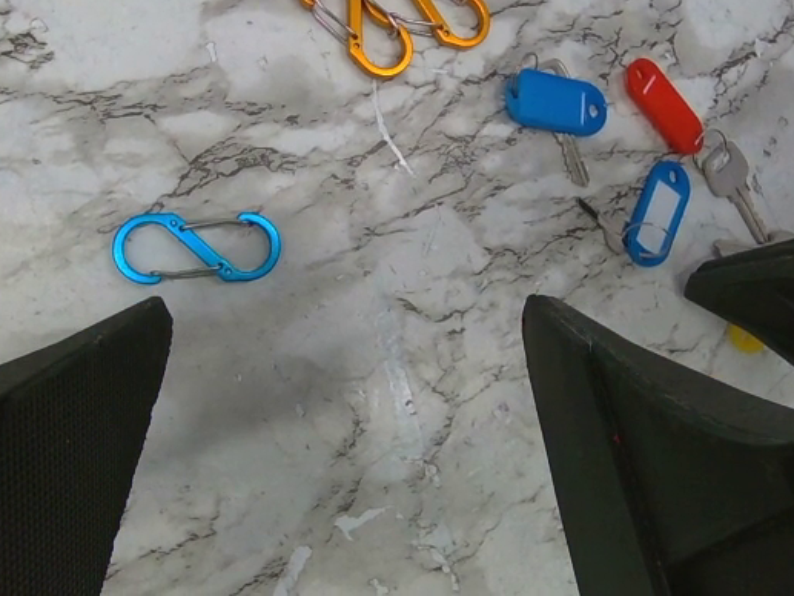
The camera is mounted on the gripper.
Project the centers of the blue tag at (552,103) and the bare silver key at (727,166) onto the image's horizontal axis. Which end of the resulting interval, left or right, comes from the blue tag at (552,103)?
left
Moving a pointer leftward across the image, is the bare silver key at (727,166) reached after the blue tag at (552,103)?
no
